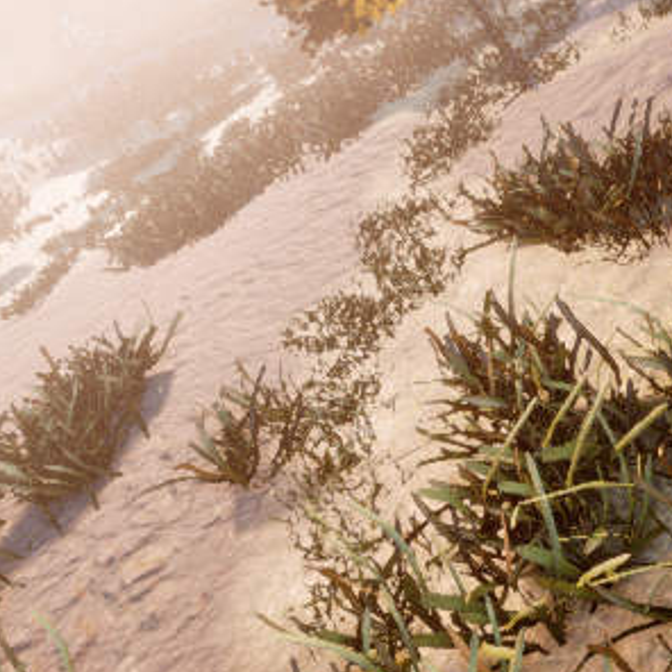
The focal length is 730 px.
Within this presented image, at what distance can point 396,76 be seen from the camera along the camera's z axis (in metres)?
19.2

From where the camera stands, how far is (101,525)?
901cm

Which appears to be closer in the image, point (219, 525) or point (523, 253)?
point (219, 525)

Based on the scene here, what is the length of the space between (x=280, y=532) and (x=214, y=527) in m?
0.91

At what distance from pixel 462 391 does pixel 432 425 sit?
595mm

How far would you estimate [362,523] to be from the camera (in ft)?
22.2

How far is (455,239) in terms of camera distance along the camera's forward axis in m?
10.5

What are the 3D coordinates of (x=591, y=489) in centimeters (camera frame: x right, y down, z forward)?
(170, 101, 466)

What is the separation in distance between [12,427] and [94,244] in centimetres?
1019

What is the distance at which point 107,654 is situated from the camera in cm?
715

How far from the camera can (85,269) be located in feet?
68.2

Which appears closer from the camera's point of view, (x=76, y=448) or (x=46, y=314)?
(x=76, y=448)

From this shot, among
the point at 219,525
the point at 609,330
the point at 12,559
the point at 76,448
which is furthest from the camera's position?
the point at 76,448

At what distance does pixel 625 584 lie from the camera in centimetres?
443

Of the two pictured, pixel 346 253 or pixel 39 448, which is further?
pixel 346 253

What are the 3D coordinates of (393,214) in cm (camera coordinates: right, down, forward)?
(107, -216, 1268)

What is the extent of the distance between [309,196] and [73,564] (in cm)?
896

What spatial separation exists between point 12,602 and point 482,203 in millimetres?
7111

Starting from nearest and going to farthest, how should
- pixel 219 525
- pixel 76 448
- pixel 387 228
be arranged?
1. pixel 219 525
2. pixel 76 448
3. pixel 387 228

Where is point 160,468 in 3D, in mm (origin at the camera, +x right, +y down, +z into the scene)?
(-1957, 1512, 9419)

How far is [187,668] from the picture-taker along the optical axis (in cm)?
650

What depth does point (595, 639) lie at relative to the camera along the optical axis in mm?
4332

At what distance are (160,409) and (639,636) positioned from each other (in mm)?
7777
